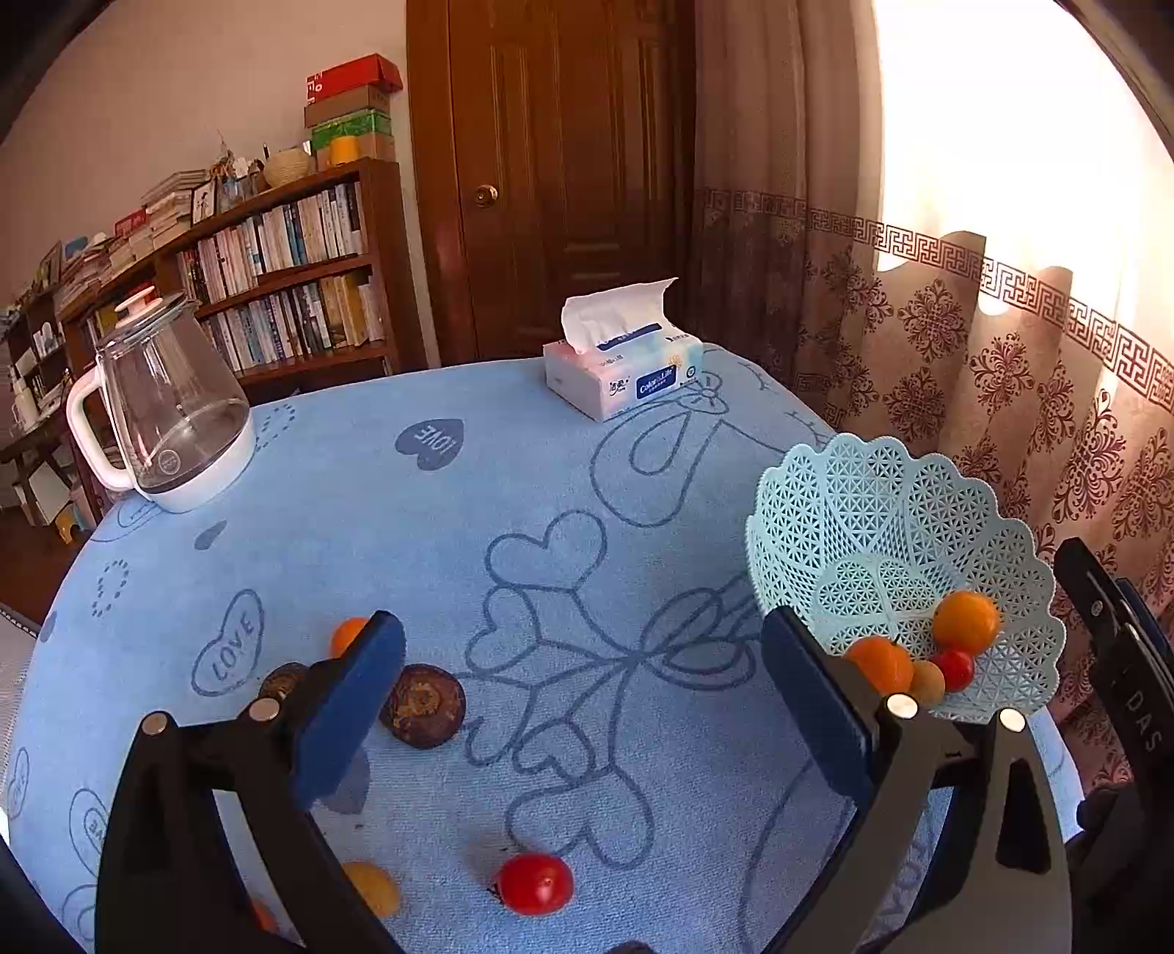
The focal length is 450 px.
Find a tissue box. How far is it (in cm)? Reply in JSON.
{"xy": [633, 369], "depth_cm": 37.2}
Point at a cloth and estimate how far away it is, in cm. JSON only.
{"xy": [556, 558], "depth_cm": 26.6}
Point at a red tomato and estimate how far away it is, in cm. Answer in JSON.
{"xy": [952, 657], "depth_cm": 16.4}
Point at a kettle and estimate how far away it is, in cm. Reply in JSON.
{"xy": [197, 428], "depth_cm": 29.5}
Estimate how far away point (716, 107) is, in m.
0.73
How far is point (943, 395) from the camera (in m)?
0.58
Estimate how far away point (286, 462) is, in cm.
35.2
